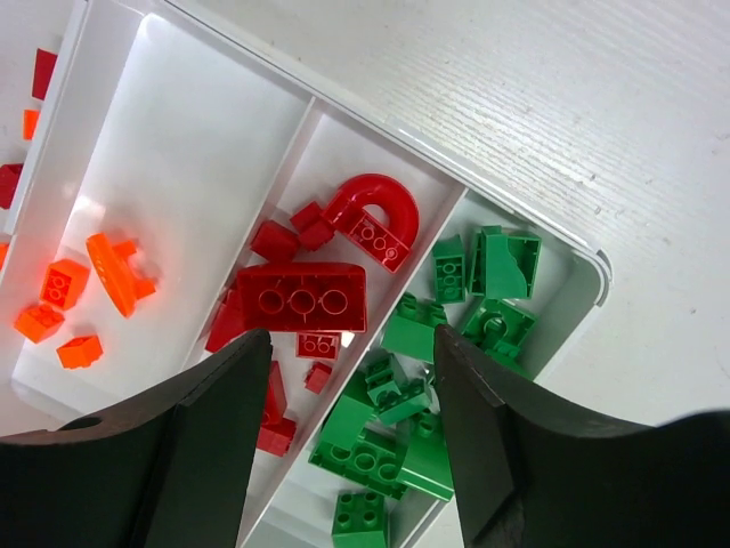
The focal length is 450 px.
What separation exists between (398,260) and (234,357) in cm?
13.5

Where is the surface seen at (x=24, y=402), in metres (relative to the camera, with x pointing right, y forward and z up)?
(-0.223, 0.289, -0.081)

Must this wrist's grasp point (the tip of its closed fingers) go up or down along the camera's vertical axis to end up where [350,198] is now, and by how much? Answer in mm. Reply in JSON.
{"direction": "up", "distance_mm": 59}

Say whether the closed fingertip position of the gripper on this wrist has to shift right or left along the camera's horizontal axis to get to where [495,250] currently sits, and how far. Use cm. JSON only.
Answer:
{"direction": "right", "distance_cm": 6.3}

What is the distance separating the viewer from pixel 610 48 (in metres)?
0.222

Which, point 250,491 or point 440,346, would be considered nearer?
point 440,346

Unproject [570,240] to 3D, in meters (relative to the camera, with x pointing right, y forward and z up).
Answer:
(0.091, 0.201, 0.017)

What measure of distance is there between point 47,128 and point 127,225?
63mm

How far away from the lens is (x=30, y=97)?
0.240m

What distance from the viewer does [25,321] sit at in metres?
0.256

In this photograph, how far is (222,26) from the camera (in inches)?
8.87

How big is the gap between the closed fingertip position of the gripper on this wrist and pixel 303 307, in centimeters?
8.0

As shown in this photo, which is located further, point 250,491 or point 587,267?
point 250,491

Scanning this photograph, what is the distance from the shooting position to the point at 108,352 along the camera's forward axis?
0.276 metres

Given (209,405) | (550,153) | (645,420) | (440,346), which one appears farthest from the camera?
(645,420)

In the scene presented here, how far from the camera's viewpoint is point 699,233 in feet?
0.806

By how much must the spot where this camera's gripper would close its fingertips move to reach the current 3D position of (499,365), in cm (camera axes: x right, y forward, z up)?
(3.6, -4.5, -0.1)

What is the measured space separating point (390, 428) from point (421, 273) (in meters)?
0.101

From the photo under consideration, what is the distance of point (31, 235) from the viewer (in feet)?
0.759

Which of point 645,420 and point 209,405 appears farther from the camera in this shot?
point 645,420

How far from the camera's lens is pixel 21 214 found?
0.709 ft

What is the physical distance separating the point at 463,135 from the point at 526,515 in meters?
0.204

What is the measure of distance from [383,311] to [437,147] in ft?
0.298

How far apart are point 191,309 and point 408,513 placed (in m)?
0.178

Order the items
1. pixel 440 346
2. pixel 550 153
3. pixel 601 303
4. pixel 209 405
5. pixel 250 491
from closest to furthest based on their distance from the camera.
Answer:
pixel 209 405 → pixel 440 346 → pixel 601 303 → pixel 550 153 → pixel 250 491

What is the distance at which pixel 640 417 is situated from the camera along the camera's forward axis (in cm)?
27.9

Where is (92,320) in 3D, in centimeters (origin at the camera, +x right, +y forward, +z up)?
(-16.6, 27.1, -2.6)
